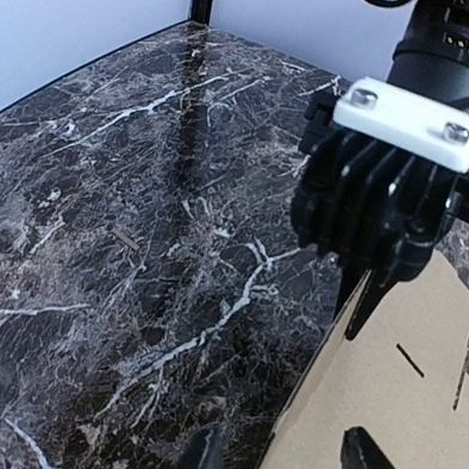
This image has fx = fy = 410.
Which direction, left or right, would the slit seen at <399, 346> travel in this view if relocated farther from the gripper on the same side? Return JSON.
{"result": "right"}
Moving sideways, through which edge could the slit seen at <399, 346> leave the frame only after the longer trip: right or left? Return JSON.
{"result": "left"}
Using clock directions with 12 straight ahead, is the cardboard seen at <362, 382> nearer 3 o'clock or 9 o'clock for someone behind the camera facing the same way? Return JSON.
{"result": "3 o'clock"}
